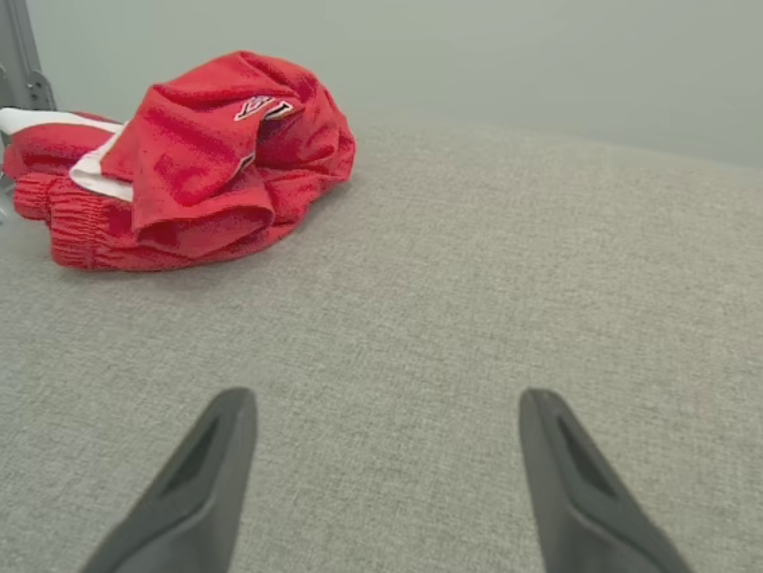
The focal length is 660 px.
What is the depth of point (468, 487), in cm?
20.8
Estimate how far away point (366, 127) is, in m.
0.443
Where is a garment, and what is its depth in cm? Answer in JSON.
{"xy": [168, 190], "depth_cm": 26.3}
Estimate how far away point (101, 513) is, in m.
0.202
